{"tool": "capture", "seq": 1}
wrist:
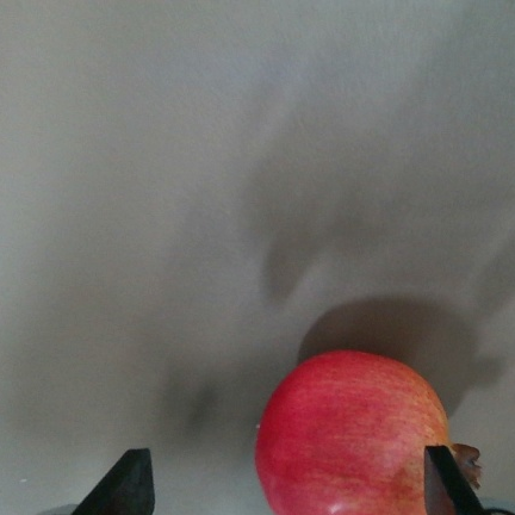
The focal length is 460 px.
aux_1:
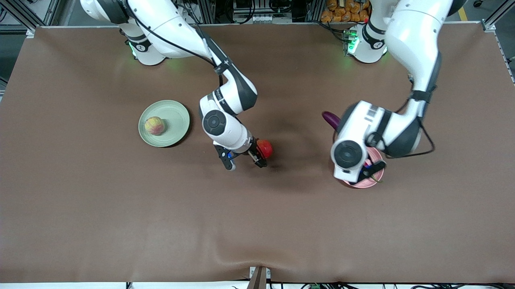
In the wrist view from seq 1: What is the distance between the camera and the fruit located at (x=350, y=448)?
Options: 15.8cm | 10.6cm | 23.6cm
15.8cm
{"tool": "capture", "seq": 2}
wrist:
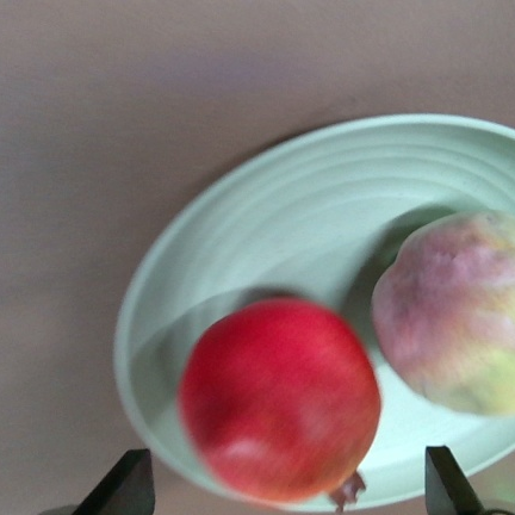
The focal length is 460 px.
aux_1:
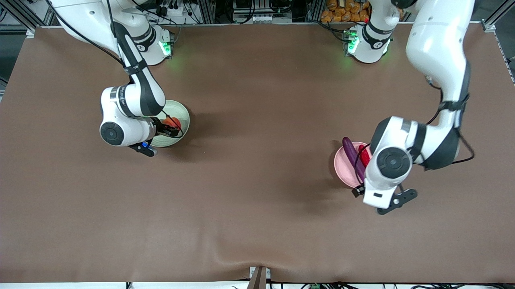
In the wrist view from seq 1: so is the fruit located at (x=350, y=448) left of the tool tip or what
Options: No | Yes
No
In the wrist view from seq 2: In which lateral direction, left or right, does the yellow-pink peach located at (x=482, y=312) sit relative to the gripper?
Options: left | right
right
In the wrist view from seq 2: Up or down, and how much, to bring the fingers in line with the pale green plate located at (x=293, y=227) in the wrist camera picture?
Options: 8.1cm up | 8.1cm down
8.1cm up
